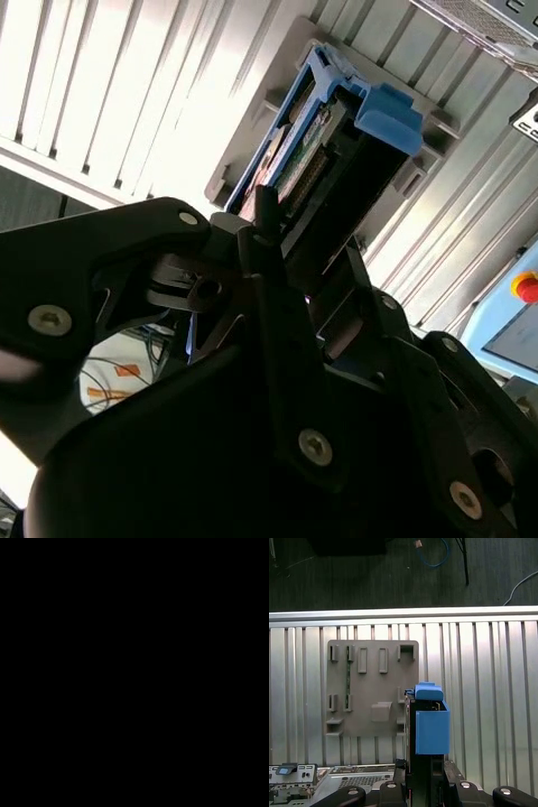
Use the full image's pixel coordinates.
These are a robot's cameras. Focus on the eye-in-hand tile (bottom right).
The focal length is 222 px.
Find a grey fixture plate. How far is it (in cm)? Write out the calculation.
Location: (372, 686)
Endpoints: (372, 640), (372, 736)
Size in pixels = 736 - 640 = 96 px
Physical size ≈ 21.6 cm
Depth = focal length × physical size / size in pixels = 222 × 21.6 / 96 = 50.0 cm
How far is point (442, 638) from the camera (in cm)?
52.3
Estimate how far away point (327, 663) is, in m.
0.497
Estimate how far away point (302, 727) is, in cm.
49.8
